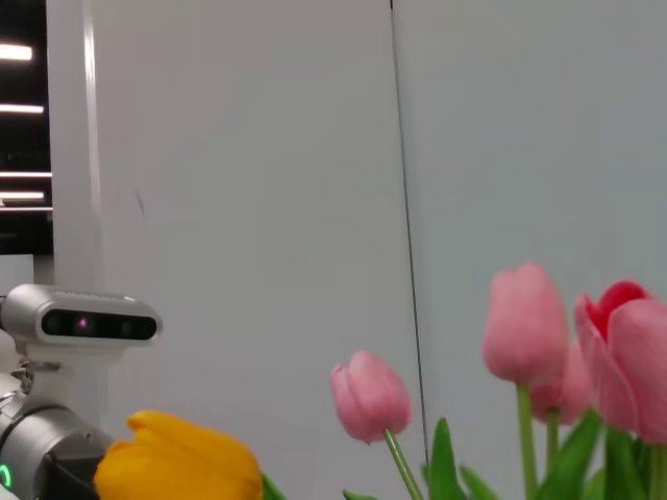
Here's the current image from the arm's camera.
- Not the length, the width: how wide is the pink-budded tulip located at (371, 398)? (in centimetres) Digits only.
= 3.5
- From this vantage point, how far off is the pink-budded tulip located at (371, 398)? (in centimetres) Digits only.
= 30.5
